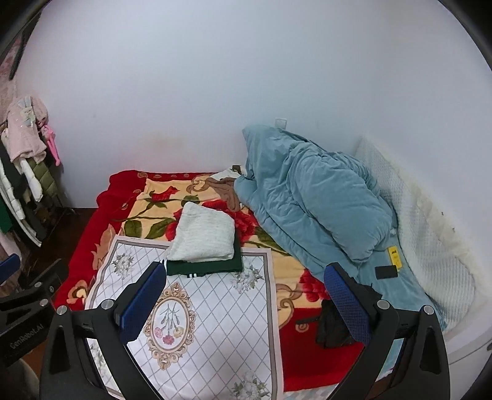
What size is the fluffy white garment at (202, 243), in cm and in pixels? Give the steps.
True span ≈ 24.5 cm
Endpoints: (197, 262), (213, 209)
Apparent span = √((213 - 197)² + (262 - 209)²) = 55 px
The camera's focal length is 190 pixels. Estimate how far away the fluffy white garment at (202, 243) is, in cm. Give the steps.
Distance = focal length · true span / apparent span = 190 · 24.5 / 55 = 84.6 cm
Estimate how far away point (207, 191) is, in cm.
124.3
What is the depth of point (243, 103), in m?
1.104
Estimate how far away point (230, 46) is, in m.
0.838
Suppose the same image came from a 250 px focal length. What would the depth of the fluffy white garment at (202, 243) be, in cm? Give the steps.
Distance = focal length · true span / apparent span = 250 · 24.5 / 55 = 111.4 cm
